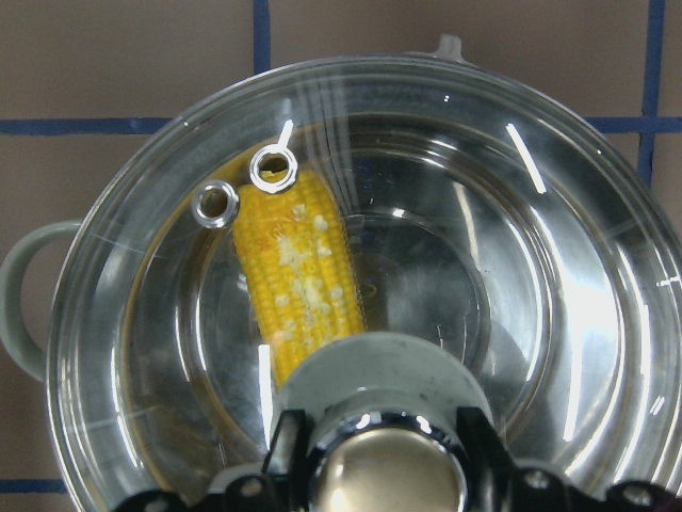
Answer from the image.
**Is it point [364, 392] or point [666, 486] that's farther from the camera?**
Point [666, 486], I'd say.

**Which is further into the scene, point [362, 382] or point [627, 452]?**
That's point [627, 452].

**Estimate, in the real 3D scene, the distance from point [589, 329] to point [362, 382].**
About 13.4 centimetres.

**Please report the distance between the lens and point [589, 329].**
22.5 centimetres from the camera.

**Tell me how far into the scene point [275, 141] sits, measured from the camera.**
20.2 centimetres, roughly.

**I want to know how far point [582, 435] is from the camera.**
I'd say 22.3 centimetres.

